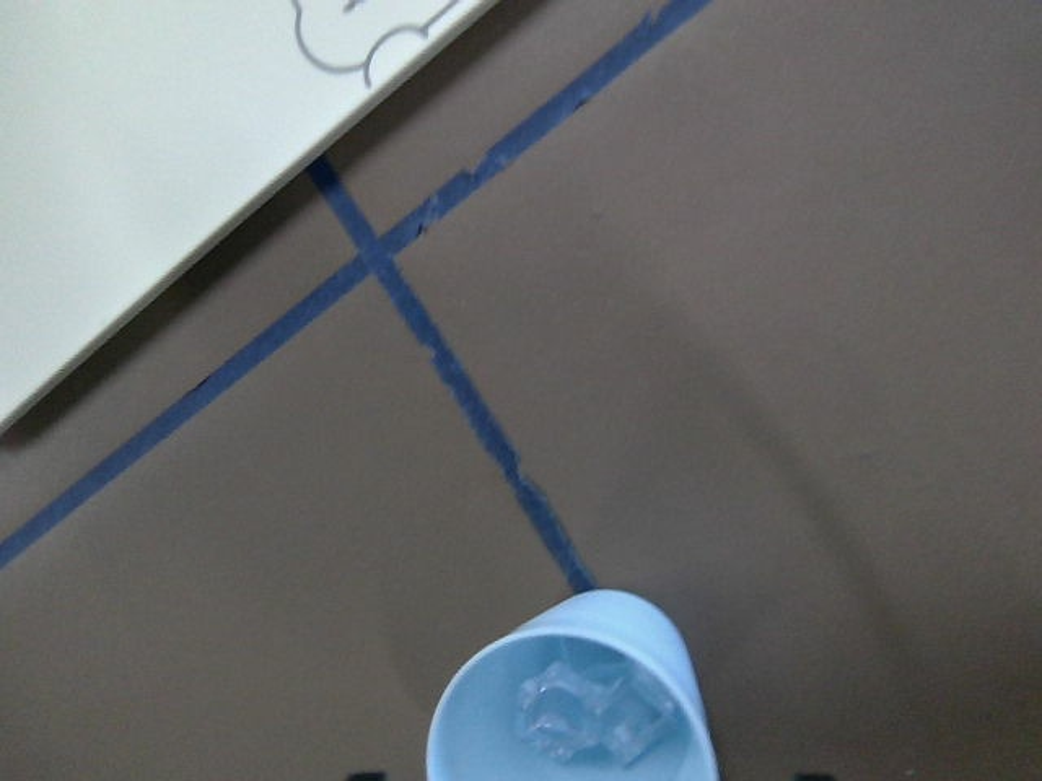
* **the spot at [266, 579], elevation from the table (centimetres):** 0
